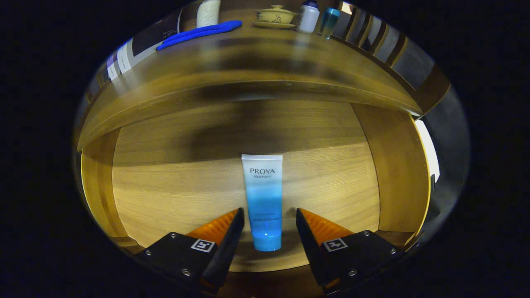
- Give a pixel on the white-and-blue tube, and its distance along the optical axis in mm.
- (262, 198), 134mm
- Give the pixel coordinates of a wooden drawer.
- (173, 182)
